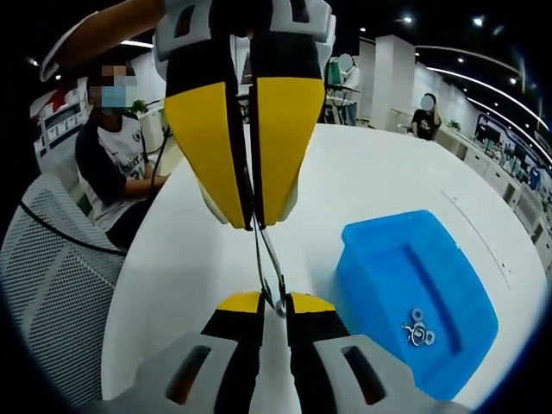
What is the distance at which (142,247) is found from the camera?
0.584ft

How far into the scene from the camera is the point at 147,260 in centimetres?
16.5

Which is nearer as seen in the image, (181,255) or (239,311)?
(239,311)

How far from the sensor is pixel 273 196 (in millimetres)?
55

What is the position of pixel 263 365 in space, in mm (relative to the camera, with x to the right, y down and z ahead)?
(-10, 113, 98)

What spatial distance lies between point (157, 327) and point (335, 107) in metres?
2.433

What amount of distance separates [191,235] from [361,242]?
0.598ft

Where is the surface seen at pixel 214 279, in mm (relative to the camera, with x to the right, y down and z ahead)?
(-59, 64, 155)

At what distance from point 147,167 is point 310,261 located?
81.4 cm

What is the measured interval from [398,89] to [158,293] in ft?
15.280

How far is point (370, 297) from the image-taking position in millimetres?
103

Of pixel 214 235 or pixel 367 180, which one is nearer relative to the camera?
pixel 214 235

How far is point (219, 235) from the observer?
0.651 ft

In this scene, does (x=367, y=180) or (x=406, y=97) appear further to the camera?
(x=406, y=97)

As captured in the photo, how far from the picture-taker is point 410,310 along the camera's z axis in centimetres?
11.8

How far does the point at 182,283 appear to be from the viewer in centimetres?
14.9

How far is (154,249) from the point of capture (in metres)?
0.177
